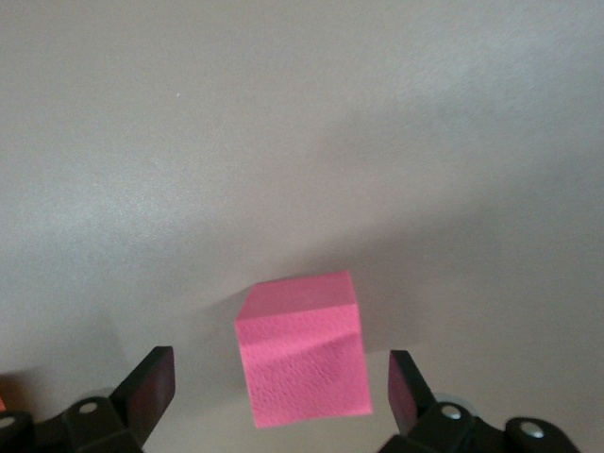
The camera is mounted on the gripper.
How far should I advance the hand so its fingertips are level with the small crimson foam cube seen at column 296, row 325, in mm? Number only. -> 11
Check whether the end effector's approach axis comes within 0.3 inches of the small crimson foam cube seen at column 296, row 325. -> no
